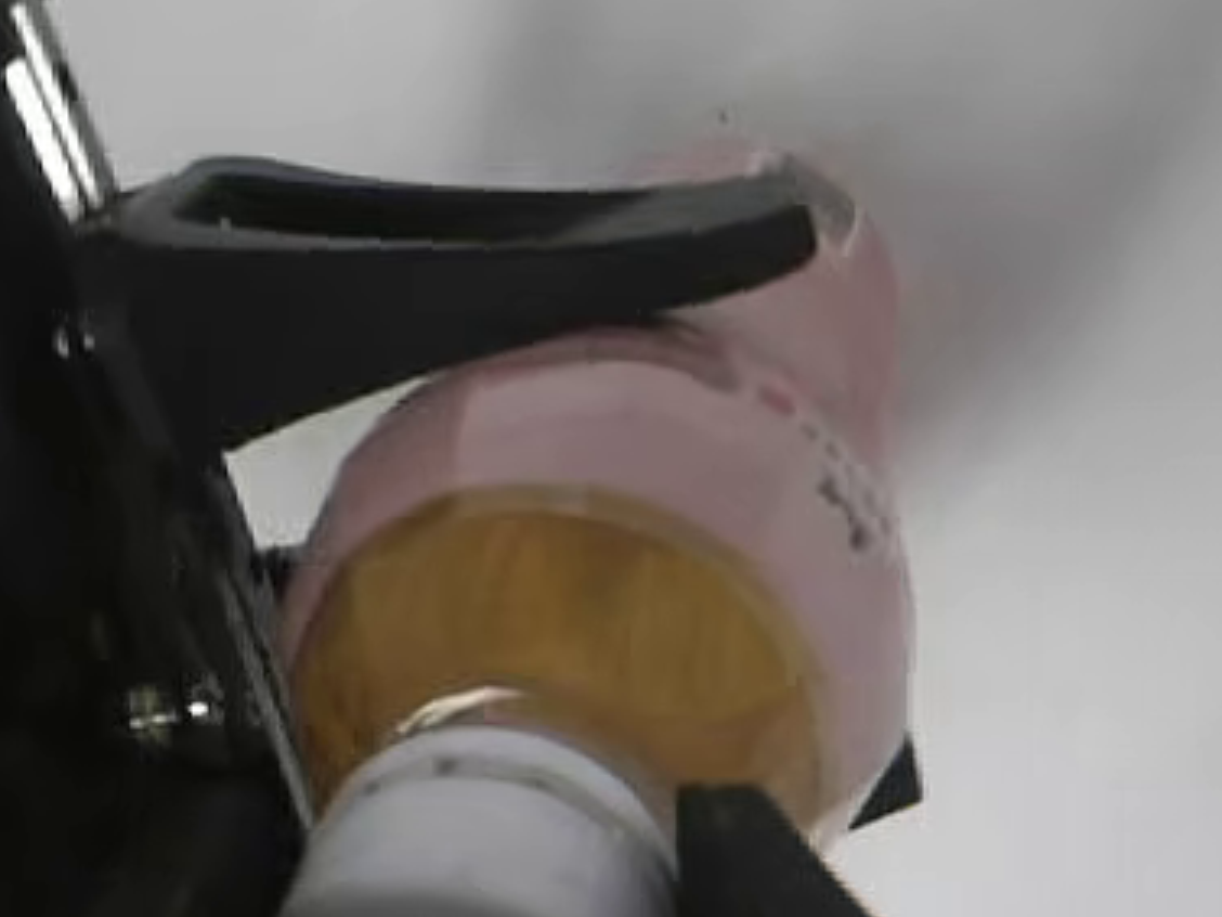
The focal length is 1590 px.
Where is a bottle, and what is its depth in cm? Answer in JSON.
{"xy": [596, 586], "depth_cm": 12.3}
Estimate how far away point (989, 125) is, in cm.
27.8
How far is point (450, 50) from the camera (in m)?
0.31
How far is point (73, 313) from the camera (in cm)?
15.5
